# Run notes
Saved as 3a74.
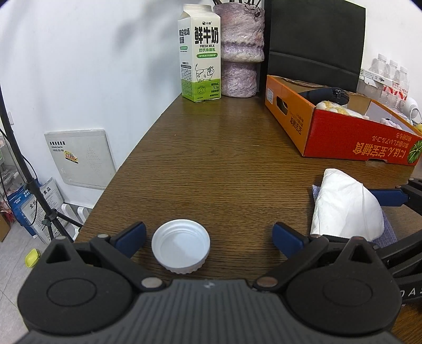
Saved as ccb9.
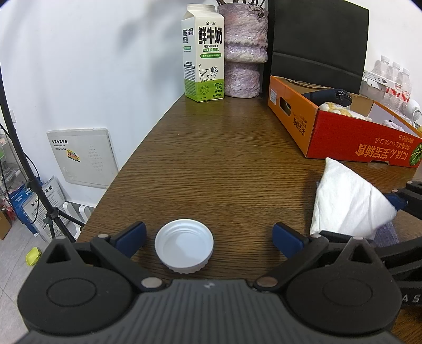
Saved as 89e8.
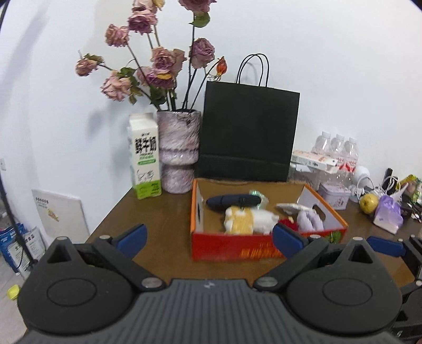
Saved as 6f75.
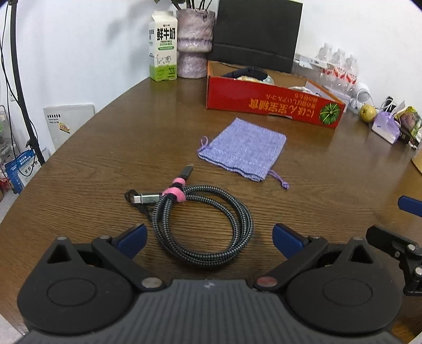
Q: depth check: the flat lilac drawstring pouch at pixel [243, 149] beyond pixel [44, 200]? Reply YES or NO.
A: YES
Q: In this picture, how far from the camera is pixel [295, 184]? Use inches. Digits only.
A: 9.6
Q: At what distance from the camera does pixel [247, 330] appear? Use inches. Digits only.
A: 1.5
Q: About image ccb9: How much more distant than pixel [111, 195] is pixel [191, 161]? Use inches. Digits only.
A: 1.9
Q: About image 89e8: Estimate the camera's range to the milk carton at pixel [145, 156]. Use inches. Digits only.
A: 20.1
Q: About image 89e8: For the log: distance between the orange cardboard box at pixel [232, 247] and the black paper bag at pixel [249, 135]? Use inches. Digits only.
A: 12.1
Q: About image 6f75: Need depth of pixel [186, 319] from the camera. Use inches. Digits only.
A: 1.7
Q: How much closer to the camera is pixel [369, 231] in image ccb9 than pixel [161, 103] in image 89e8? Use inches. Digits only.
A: 14.4
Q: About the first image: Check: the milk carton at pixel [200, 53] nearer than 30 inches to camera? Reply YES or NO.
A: YES
